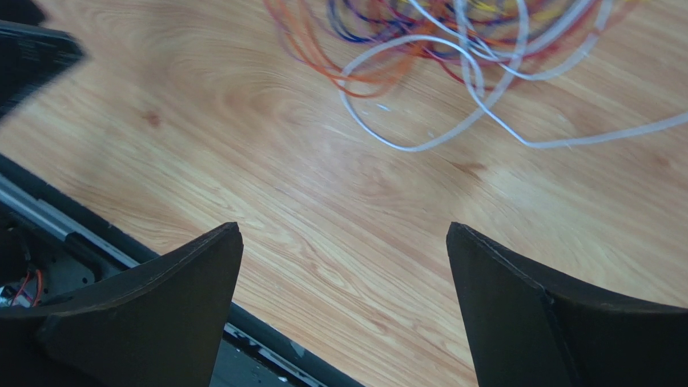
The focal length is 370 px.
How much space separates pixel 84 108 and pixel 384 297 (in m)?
0.315

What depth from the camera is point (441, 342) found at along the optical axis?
0.288 m

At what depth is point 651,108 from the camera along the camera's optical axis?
0.720 ft

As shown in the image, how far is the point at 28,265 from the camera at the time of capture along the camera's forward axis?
14.55 inches

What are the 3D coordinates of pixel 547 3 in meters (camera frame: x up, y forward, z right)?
(0.117, 0.222, 0.125)

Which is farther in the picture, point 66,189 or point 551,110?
point 66,189

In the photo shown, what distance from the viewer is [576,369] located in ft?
0.216

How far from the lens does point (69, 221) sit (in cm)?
36.9

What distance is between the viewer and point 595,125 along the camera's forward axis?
9.03 inches

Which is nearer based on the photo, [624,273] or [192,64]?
[624,273]

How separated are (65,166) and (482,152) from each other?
1.235ft

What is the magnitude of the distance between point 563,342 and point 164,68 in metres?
0.327

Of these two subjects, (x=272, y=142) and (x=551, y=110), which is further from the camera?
(x=272, y=142)

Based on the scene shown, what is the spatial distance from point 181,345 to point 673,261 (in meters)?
0.289

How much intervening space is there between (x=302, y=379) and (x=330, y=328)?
0.211ft

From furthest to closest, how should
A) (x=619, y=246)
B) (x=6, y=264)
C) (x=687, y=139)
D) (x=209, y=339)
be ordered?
(x=6, y=264) → (x=619, y=246) → (x=687, y=139) → (x=209, y=339)

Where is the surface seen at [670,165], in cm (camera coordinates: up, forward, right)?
(1.7, 22.3, 20.1)

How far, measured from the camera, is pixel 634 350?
53 millimetres

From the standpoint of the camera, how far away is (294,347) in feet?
1.091

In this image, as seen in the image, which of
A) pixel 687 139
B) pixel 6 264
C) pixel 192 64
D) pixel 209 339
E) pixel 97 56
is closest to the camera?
pixel 209 339

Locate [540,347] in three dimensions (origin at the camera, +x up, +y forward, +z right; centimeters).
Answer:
(-3.2, 7.7, 4.1)

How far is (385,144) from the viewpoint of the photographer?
0.875ft

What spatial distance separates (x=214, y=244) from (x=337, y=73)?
18.2 centimetres
